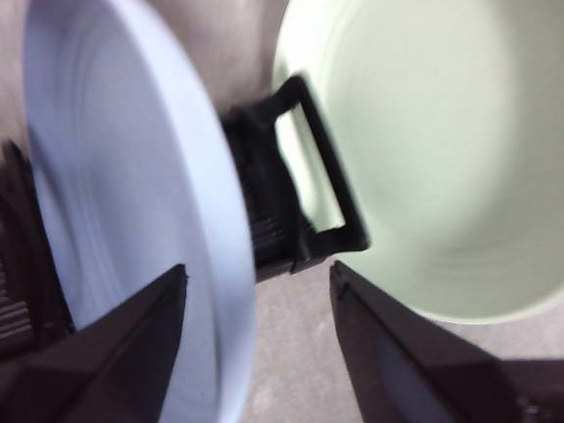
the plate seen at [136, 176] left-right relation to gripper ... left
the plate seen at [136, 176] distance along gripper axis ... 8.7 centimetres
